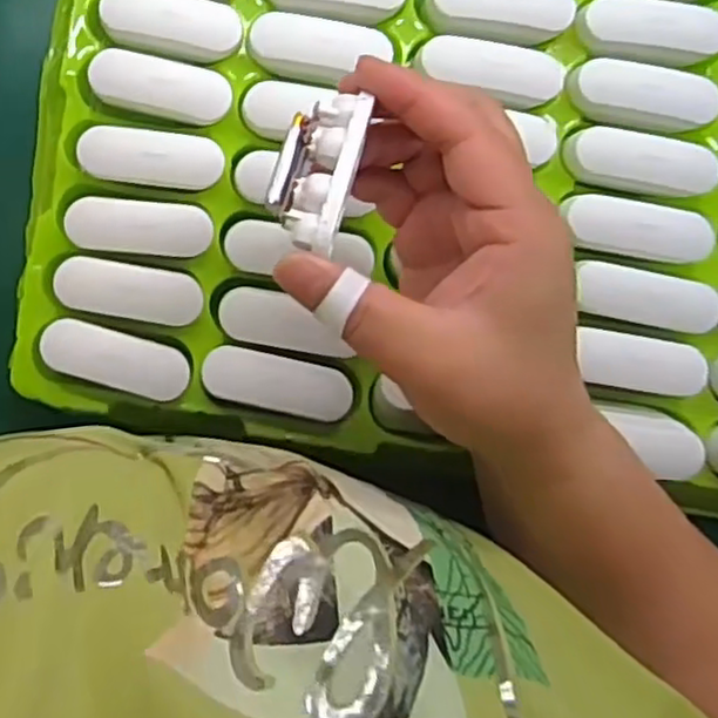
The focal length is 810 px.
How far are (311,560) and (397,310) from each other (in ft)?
0.27

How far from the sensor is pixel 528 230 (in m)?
0.27

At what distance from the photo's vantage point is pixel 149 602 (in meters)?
0.24

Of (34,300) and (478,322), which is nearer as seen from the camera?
(478,322)

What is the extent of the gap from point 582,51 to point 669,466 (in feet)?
0.63

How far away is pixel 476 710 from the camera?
0.25m

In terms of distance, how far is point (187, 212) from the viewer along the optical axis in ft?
1.15

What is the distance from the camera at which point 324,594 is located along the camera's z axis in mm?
267

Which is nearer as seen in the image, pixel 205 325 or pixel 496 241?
pixel 496 241

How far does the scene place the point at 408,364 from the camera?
0.893ft

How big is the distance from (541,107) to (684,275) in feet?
0.32

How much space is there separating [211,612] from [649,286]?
0.24 meters

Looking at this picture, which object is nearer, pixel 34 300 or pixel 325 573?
pixel 325 573

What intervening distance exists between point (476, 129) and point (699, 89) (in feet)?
0.56

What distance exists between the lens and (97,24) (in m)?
0.33

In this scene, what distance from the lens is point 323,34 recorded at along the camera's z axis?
1.163 ft

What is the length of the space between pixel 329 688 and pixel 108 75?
0.25 metres

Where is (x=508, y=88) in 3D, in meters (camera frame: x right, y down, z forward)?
(0.066, -0.124, 0.370)

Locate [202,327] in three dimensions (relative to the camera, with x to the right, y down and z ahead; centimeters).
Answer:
(-7.2, -1.5, 36.0)

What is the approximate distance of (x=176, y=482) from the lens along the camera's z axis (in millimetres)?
289

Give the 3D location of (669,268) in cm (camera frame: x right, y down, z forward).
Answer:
(13.7, -4.6, 40.1)
